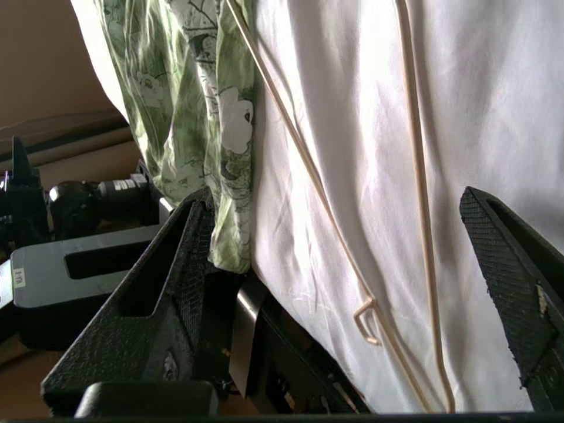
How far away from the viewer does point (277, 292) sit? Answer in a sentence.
The camera is 35.8 centimeters from point (277, 292).
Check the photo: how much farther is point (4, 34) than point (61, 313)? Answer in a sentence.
It's 89.0 centimeters deeper.
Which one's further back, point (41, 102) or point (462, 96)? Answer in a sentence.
The more distant is point (41, 102).
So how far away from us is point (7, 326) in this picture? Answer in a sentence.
It's about 43.4 centimeters away.
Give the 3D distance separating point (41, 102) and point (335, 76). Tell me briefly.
Roughly 161.8 centimeters.
